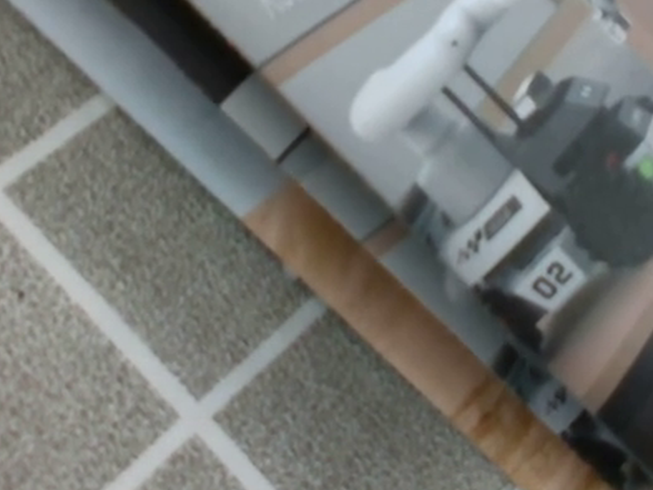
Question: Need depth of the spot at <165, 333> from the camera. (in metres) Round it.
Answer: Around 0.13 m.

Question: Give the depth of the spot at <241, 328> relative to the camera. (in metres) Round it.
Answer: Roughly 0.13 m.

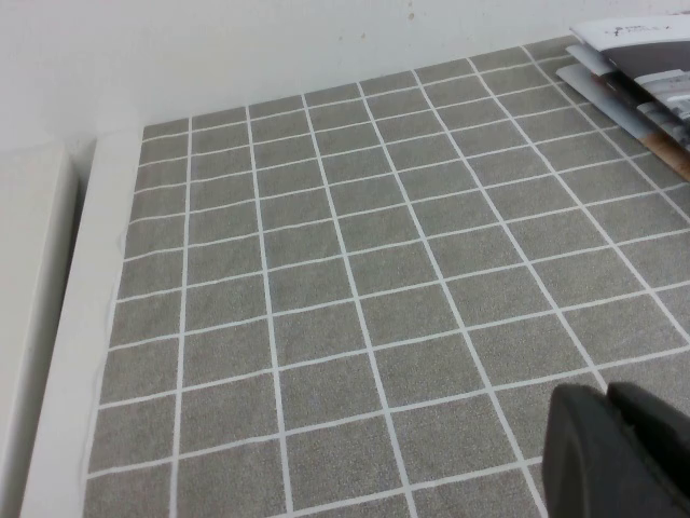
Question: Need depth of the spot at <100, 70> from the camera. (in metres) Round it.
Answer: Around 0.55 m.

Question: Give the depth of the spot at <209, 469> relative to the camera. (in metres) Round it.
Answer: Roughly 0.30 m.

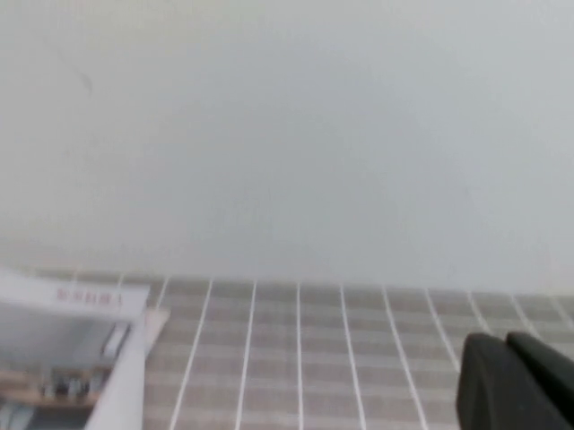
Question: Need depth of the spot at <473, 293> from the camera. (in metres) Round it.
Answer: Around 0.52 m.

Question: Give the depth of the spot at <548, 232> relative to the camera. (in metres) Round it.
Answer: Roughly 0.50 m.

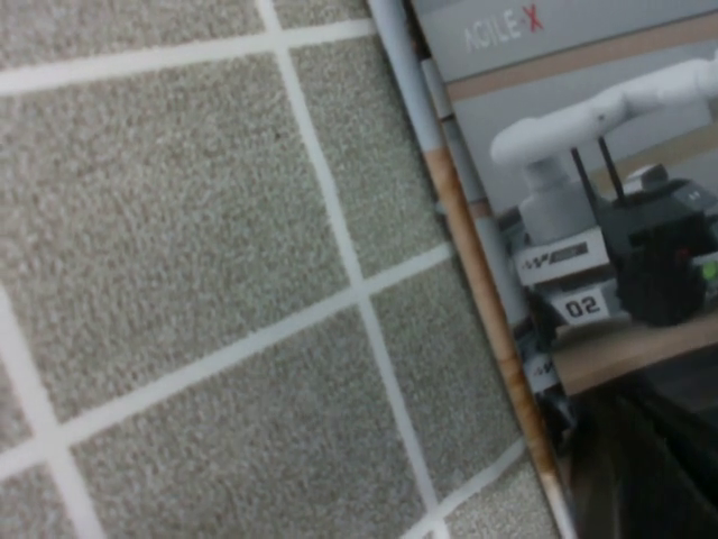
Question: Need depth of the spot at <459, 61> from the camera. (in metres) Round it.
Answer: Around 0.12 m.

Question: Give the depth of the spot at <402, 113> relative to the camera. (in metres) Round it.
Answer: Roughly 0.11 m.

